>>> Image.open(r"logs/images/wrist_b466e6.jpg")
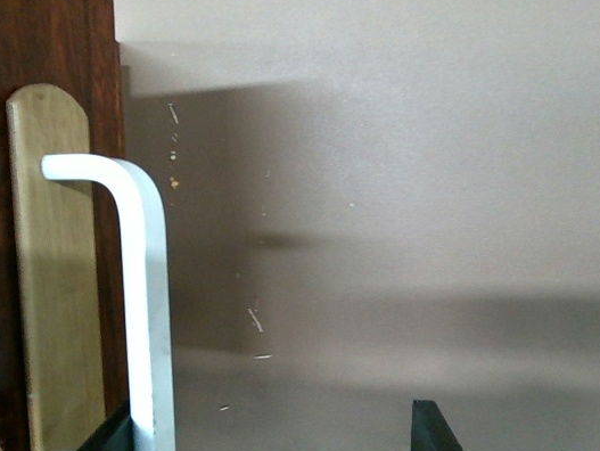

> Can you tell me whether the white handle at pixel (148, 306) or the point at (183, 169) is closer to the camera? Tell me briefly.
The white handle at pixel (148, 306) is closer to the camera.
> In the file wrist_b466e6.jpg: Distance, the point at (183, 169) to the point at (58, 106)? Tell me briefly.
5.2 inches
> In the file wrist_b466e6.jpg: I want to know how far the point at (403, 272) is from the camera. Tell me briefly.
Depth: 10.0 inches.
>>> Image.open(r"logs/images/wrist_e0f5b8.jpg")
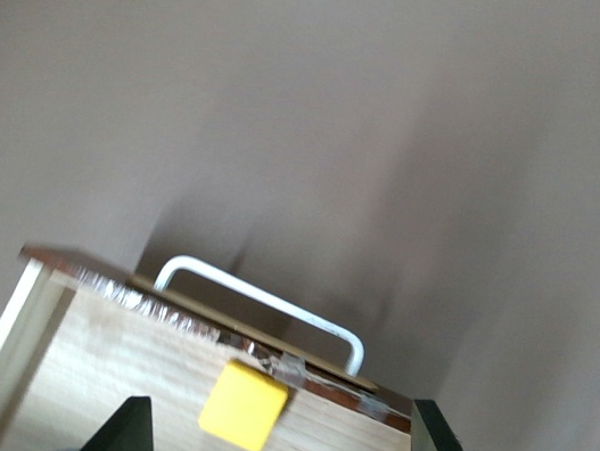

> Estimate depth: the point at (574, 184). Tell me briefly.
Looks like 19.6 inches.
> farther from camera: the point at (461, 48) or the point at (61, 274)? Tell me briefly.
I think the point at (461, 48).
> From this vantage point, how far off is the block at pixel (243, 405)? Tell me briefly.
Looks like 12.3 inches.
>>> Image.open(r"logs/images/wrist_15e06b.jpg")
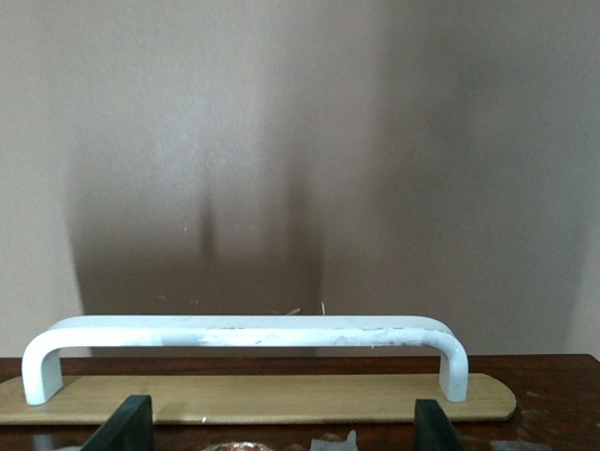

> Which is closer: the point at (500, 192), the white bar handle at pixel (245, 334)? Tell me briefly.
I'd say the white bar handle at pixel (245, 334).
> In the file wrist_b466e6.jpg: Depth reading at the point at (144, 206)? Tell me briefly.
Its depth is about 5.0 inches.
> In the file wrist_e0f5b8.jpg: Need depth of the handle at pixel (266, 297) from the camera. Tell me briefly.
13.6 inches.
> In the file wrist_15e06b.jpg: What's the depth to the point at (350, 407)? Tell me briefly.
Roughly 6.5 inches from the viewpoint.
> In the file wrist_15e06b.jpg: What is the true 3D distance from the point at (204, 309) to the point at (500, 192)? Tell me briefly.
I get 8.7 inches.
